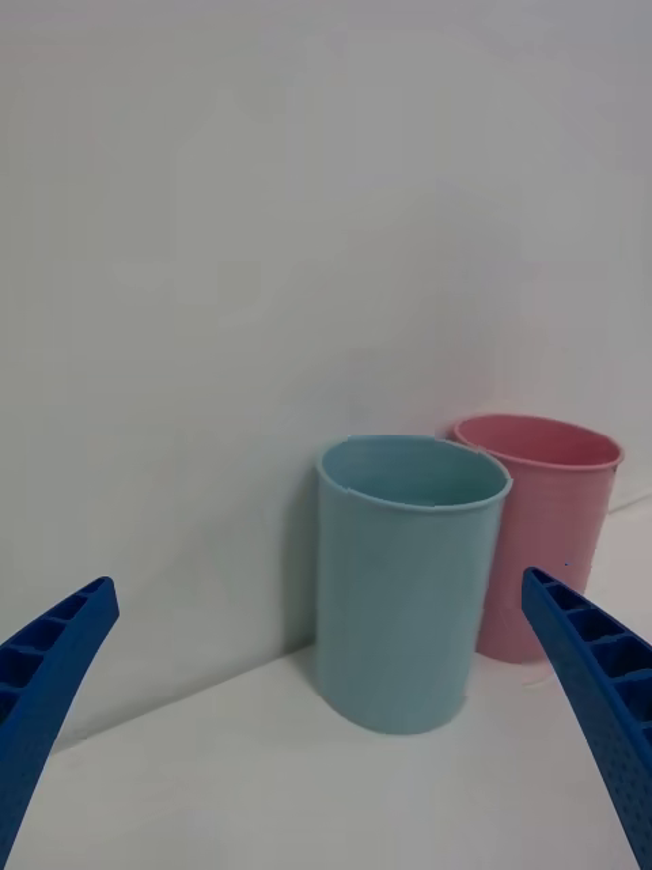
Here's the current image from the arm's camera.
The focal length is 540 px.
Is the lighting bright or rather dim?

Rather dim

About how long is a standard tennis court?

A standard tennis court is about 23.8 metres long.

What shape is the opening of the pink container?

Its opening is round, and looks like an oval from this angle.

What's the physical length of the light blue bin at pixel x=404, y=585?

approx. 0.268 meters

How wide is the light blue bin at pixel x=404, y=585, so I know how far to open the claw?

approx. 0.145 meters

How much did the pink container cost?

The photo can't show what the pink container cost.

